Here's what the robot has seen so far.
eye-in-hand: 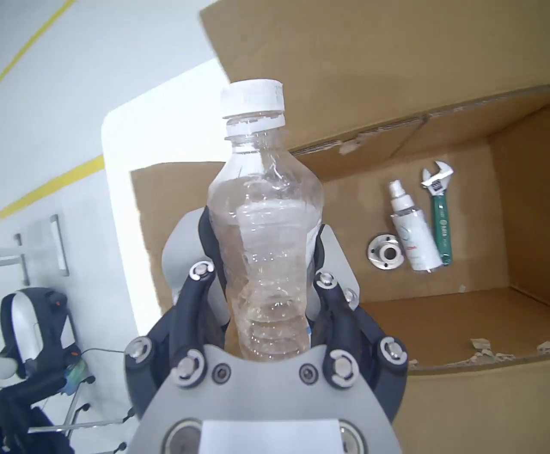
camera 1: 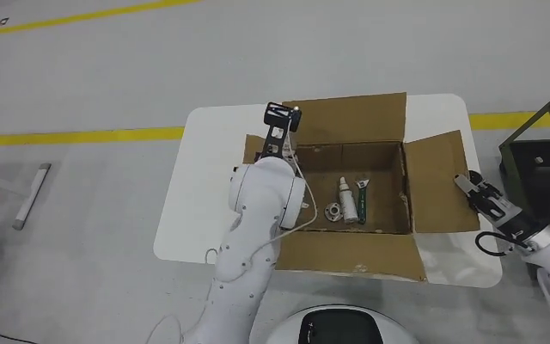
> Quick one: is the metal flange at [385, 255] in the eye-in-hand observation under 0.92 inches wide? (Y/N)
N
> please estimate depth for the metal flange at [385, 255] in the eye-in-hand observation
Approximately 12 inches
